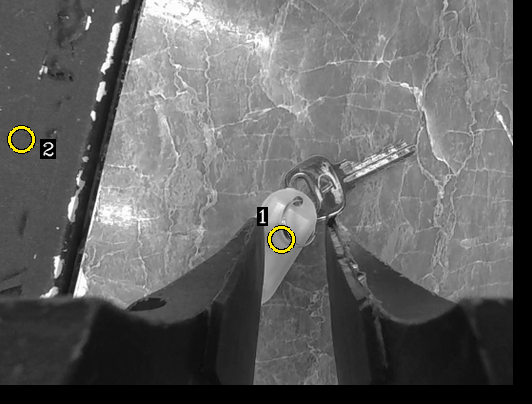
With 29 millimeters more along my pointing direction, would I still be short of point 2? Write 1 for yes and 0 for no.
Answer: 0
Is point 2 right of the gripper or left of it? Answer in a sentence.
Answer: For alignment with point 2, the direction of travel is left.
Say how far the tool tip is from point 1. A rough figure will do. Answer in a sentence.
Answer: The gap from the gripper tips to point 1 is around 7 millimeters.
